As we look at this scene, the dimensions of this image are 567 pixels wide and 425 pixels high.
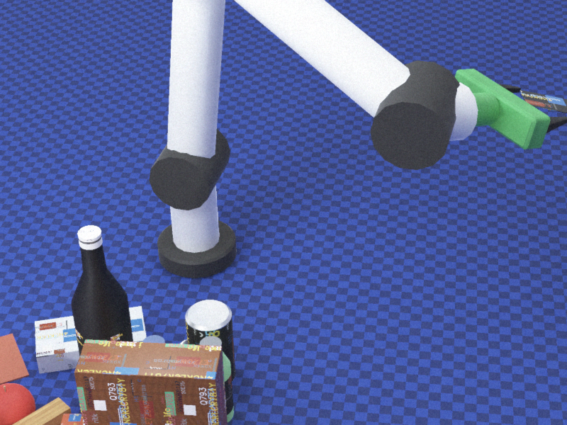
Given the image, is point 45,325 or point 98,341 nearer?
point 98,341

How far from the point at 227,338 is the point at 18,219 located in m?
0.579

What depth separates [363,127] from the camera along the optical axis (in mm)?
2309

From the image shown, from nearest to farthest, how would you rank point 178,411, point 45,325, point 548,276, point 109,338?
point 178,411
point 109,338
point 45,325
point 548,276

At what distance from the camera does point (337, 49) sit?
5.021 ft

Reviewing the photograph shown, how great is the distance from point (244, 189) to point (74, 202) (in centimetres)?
30.3

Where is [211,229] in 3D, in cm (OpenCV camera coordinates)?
(-11.6, 2.8, 193.3)

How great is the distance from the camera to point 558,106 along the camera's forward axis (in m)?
1.663

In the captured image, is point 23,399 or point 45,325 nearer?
point 23,399

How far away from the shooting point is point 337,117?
2.339 metres

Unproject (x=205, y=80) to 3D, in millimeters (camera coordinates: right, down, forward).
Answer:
(-114, -194, 1754)

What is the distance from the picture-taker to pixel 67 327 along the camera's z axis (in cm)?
180.1

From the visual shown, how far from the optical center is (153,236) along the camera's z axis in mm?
2041

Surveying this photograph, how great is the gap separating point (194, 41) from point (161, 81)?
2.536 feet

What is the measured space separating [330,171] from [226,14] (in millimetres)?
680

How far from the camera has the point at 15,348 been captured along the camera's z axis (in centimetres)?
181.5

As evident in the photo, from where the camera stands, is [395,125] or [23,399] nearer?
[395,125]

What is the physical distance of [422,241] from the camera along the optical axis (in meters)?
2.011

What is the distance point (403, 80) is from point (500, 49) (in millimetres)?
1107

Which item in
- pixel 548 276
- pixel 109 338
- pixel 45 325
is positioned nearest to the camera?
pixel 109 338

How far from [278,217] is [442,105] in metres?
0.650

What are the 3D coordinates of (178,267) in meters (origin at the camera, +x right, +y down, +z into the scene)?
(-0.170, 0.089, 1.935)

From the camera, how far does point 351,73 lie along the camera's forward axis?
152.2 cm
